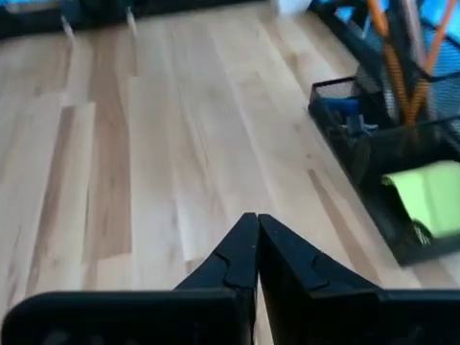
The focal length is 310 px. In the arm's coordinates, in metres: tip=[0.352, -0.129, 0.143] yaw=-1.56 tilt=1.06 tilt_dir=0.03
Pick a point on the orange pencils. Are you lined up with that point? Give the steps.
Orange pencils: pixel (392, 57)
Going straight down, the gripper lands at: (253, 334)
Gap right in the image ≈ 0.141 m
Gap up in the image ≈ 0.216 m
Image right, in the arm's axes = (cos(yaw), sin(yaw)) = (cos(-1.56), sin(-1.56)) = (0.011, -1.000)
Image up, in the arm's axes = (-sin(yaw), cos(yaw)) = (1.000, 0.011)
Move = gap right × image right + gap up × image up = 0.141 × (0.011, -1.000) + 0.216 × (1.000, 0.011) = (0.218, -0.139) m
Goal = tip + move = (0.352, -0.129) + (0.218, -0.139) = (0.570, -0.268) m
Length of the move = √(0.218² + (-0.139)²) = 0.259 m
Lined up (within 0.02 m)? 0.259 ≥ 0.02, so no
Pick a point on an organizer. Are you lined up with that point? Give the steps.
Organizer: pixel (354, 158)
Going straight down, the gripper lands at: (253, 334)
Gap right in the image ≈ 0.103 m
Gap up in the image ≈ 0.146 m
Image right, in the arm's axes = (cos(yaw), sin(yaw)) = (cos(-1.56), sin(-1.56)) = (0.011, -1.000)
Image up, in the arm's axes = (-sin(yaw), cos(yaw)) = (1.000, 0.011)
Move = gap right × image right + gap up × image up = 0.103 × (0.011, -1.000) + 0.146 × (1.000, 0.011) = (0.147, -0.101) m
Goal = tip + move = (0.352, -0.129) + (0.147, -0.101) = (0.499, -0.230) m
Length of the move = √(0.147² + (-0.101)²) = 0.178 m
Lined up (within 0.02 m)? 0.178 ≥ 0.02, so no
